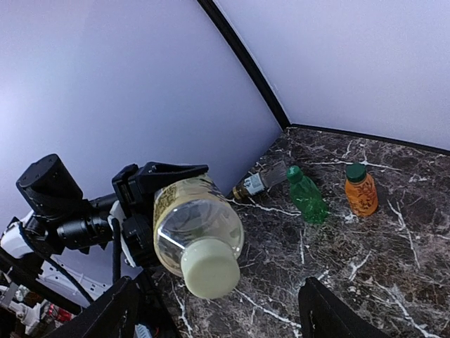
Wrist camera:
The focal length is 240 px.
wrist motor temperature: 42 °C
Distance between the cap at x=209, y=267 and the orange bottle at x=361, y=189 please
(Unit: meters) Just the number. 0.394
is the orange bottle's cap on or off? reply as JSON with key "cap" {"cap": "on"}
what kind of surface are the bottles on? dark marble-look surface, white veins
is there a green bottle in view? Yes, there is one.
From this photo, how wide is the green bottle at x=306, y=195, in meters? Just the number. 0.058
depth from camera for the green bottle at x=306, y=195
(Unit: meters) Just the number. 0.458
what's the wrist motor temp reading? The wrist motor temperature is 42 °C.
